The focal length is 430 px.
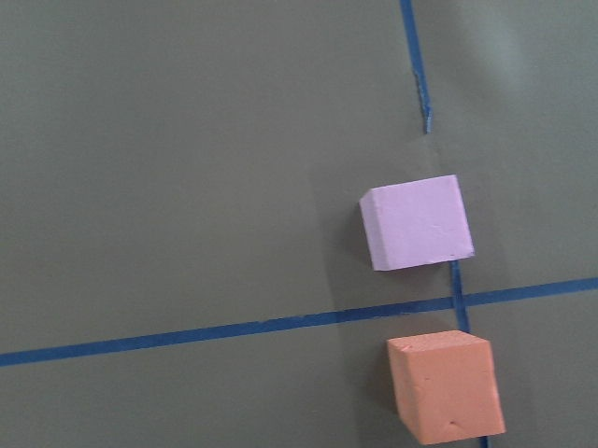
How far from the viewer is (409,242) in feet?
1.008

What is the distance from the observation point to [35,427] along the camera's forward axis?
347 millimetres

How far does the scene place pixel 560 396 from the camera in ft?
1.168

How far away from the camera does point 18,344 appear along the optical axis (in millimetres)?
353

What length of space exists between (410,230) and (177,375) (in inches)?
8.61

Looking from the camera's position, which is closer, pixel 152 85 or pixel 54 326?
pixel 54 326

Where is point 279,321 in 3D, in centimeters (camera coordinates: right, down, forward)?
(-1.6, 7.9, 35.8)

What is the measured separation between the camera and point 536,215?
0.372m

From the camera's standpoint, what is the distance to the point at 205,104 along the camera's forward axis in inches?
14.86

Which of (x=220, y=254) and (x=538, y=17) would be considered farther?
(x=538, y=17)

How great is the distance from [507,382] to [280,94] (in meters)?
0.309

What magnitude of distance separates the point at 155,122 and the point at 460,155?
0.870 feet

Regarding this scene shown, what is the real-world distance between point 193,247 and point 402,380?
0.642ft

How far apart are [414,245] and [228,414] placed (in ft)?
0.659

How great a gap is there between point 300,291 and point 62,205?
214 millimetres

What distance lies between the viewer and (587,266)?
368 mm

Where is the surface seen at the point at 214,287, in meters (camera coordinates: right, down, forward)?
(-0.070, 0.052, 0.360)

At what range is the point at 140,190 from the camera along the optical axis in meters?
0.368

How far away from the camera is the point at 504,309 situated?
36.3cm

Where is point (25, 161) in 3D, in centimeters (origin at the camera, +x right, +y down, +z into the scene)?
(-23.3, -5.6, 36.9)

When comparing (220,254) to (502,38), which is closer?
(220,254)
